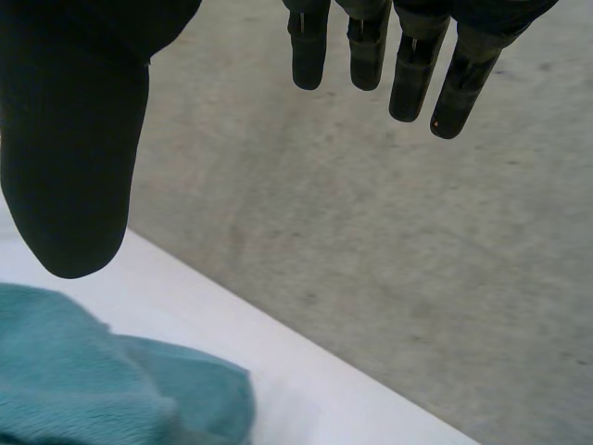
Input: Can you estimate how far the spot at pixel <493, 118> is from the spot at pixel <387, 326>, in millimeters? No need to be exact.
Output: The vector from the spot at pixel <387, 326> to the spot at pixel <493, 118> has a length of 395 mm.
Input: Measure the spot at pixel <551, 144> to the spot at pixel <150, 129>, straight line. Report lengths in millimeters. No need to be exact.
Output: Measured in 3D, the distance from the spot at pixel <551, 144> to the spot at pixel <150, 129> is 731 mm.
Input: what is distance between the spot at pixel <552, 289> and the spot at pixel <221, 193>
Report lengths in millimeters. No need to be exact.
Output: Taking depth into account, the spot at pixel <552, 289> and the spot at pixel <221, 193> are 599 mm apart.
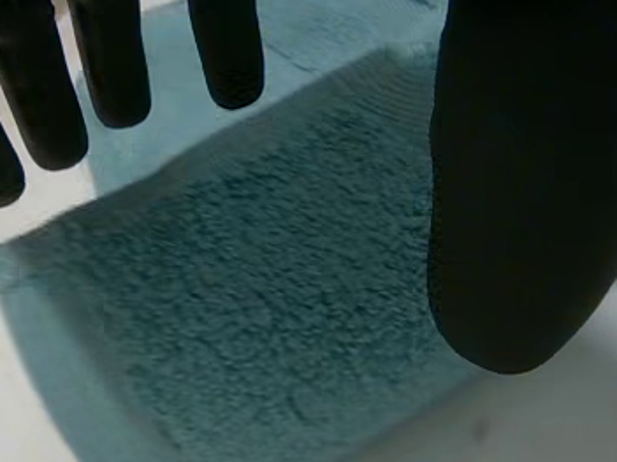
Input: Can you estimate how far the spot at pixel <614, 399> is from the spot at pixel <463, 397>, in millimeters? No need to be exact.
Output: The vector from the spot at pixel <463, 397> to the spot at pixel <614, 399> has a length of 28 mm.
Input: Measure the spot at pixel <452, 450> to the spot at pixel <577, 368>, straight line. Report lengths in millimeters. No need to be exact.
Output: Measured in 3D, the distance from the spot at pixel <452, 450> to the spot at pixel <577, 368> is 29 mm.
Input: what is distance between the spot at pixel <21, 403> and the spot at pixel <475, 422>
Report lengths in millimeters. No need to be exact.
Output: Taking depth into account, the spot at pixel <21, 403> and the spot at pixel <475, 422> are 166 mm apart.
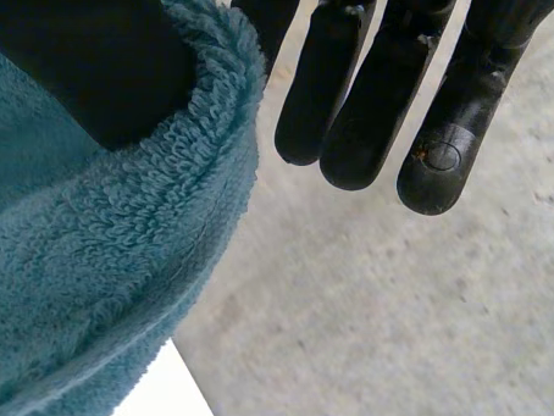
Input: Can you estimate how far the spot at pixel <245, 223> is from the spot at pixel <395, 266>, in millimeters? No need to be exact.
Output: The vector from the spot at pixel <395, 266> to the spot at pixel <245, 223> has a length of 245 mm.
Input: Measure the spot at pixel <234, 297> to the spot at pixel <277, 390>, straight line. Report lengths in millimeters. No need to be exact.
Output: Measured in 3D, the distance from the spot at pixel <234, 297> to the spot at pixel <277, 390> is 153 mm.
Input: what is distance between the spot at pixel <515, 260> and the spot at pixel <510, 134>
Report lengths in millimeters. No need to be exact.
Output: Taking depth into account, the spot at pixel <515, 260> and the spot at pixel <510, 134> are 186 mm apart.
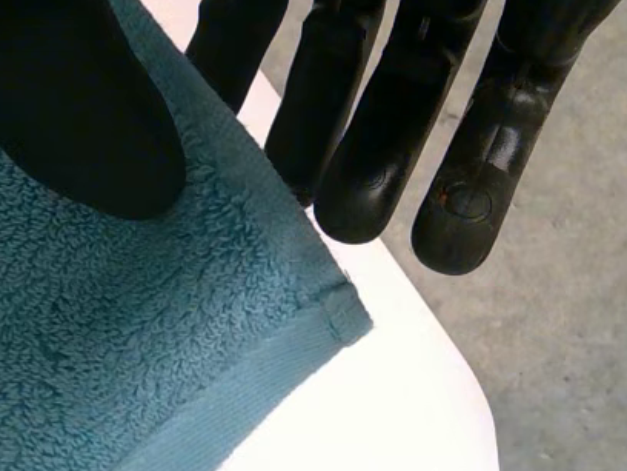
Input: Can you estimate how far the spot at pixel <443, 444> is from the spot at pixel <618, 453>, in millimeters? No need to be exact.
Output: The vector from the spot at pixel <618, 453> to the spot at pixel <443, 444> has a length of 249 mm.
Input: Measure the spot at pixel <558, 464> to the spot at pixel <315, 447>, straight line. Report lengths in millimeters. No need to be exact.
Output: Measured in 3D, the distance from the spot at pixel <558, 464> to the spot at pixel <315, 447> is 386 mm.
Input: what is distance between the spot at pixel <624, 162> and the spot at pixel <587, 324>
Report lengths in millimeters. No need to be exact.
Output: Taking depth into account, the spot at pixel <624, 162> and the spot at pixel <587, 324> are 141 mm apart.
